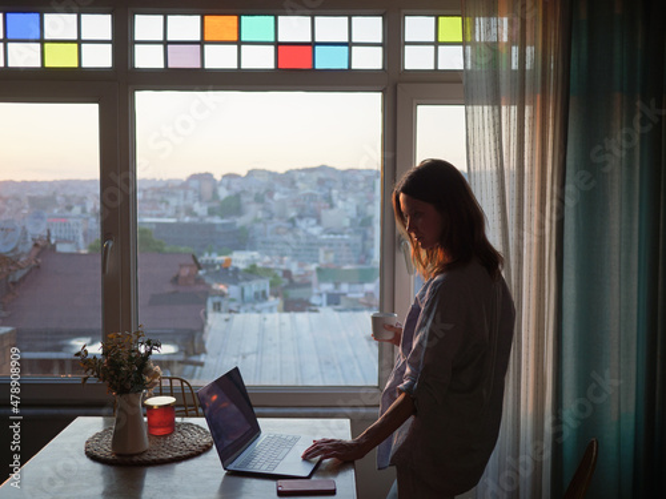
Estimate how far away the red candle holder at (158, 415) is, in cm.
210.2
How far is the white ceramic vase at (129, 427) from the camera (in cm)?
193.6
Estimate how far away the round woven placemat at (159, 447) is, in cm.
199.1
